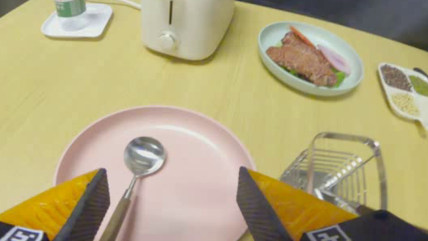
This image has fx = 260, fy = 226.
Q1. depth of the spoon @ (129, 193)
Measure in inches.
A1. 9.9

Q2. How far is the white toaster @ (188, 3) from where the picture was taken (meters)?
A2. 0.326

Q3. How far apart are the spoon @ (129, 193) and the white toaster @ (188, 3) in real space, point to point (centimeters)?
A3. 28.4

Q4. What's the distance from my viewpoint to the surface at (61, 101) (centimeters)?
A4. 32.4

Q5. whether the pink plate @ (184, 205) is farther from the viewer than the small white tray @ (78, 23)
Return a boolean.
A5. false

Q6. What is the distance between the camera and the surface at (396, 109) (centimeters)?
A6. 37.1

